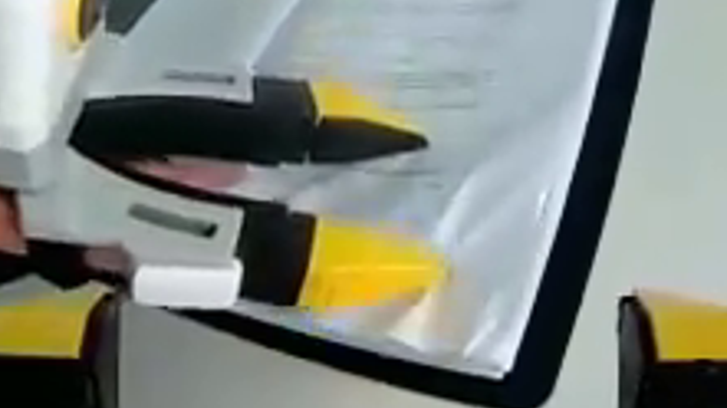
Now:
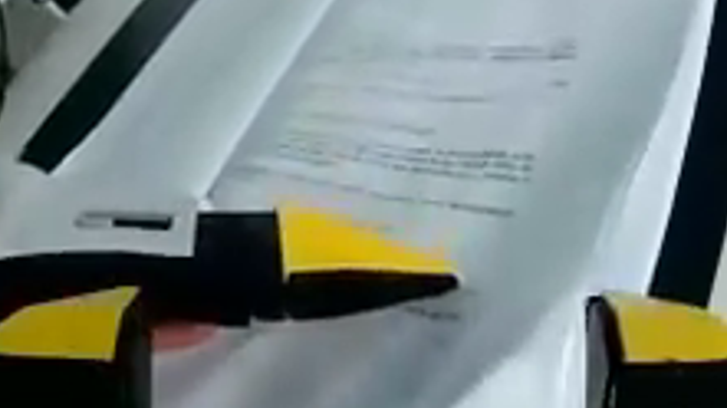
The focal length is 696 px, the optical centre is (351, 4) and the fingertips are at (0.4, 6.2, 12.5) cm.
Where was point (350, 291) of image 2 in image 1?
[358, 139]
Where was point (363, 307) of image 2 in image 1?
[362, 157]
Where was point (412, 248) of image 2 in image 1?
[408, 125]
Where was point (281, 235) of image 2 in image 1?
[314, 94]
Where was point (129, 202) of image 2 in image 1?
[199, 66]
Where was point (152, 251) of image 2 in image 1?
[223, 96]
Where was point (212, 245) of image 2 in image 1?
[264, 97]
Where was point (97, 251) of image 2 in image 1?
[181, 96]
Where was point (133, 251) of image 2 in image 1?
[208, 96]
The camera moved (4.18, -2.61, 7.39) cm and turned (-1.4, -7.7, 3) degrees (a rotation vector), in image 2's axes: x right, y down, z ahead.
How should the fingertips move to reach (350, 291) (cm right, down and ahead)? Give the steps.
In image 1: (358, 139)
Lens distortion: too large to triangulate
Depth by eye ~ 16.8 cm
Right of the camera ~ 0.0 cm
Down from the camera ~ 7.4 cm
From the fingertips = (right, down, depth) - fingertips = (0.0, 7.4, 16.8) - (0.4, 6.2, 12.5) = (-0.4, 1.2, 4.3) cm
If I closed now, would that point be between the fingertips? no
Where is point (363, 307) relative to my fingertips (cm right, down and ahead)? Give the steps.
In image 1: (362, 157)
Lens distortion: too large to triangulate
Depth by eye ~ 17.1 cm
Right of the camera ~ 0.3 cm
Down from the camera ~ 8.0 cm
From the fingertips = (right, down, depth) - fingertips = (0.3, 8.0, 17.1) - (0.4, 6.2, 12.5) = (-0.1, 1.8, 4.6) cm
If I closed now, would that point be between the fingertips? no
